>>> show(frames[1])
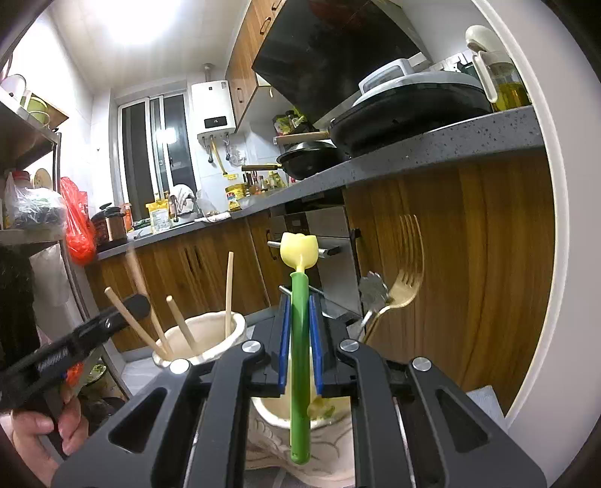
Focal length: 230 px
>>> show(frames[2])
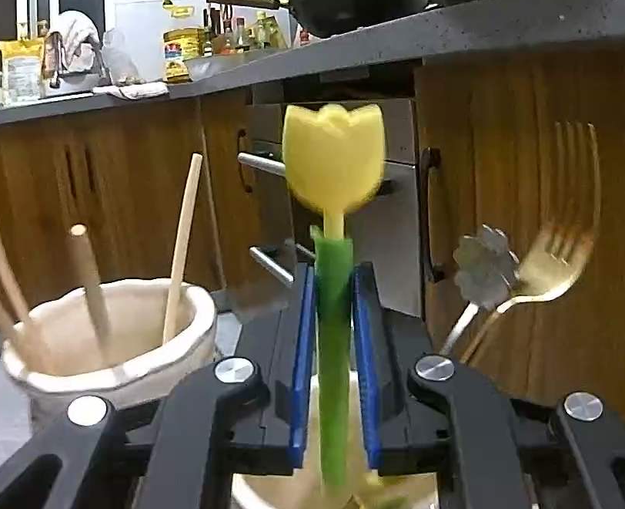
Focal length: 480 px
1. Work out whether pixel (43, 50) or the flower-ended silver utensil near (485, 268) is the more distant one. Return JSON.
{"result": "pixel (43, 50)"}
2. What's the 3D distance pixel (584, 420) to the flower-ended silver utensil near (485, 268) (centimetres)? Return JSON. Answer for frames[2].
{"result_cm": 9.1}
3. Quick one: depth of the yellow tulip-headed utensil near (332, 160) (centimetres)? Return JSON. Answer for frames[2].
{"result_cm": 10.4}
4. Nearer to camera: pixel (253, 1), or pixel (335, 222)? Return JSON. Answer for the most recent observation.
{"result": "pixel (335, 222)"}
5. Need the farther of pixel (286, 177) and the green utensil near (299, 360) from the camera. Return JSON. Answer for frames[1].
{"result": "pixel (286, 177)"}
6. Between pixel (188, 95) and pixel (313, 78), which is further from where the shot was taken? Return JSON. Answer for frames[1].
{"result": "pixel (188, 95)"}
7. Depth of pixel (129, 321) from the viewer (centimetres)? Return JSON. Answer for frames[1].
{"result_cm": 11.5}
